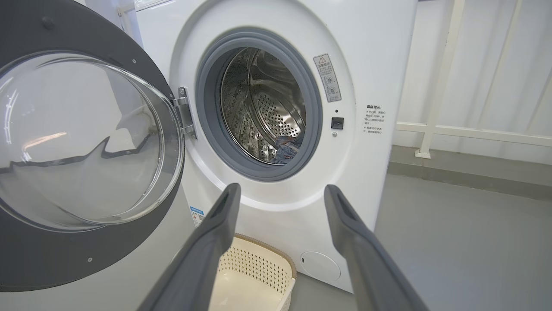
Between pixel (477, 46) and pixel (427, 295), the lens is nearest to pixel (427, 295).
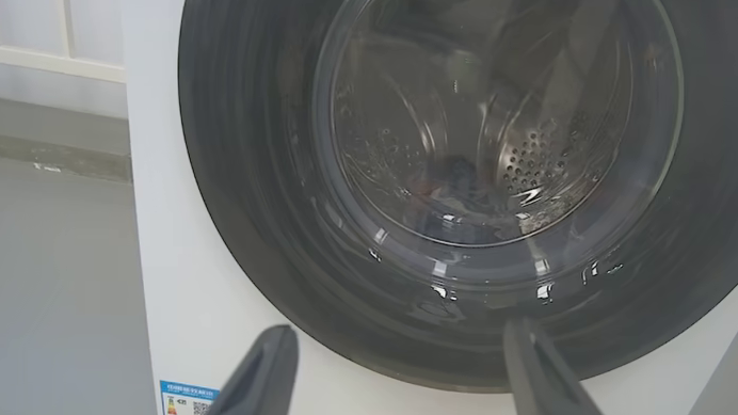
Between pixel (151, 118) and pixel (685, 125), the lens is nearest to pixel (685, 125).
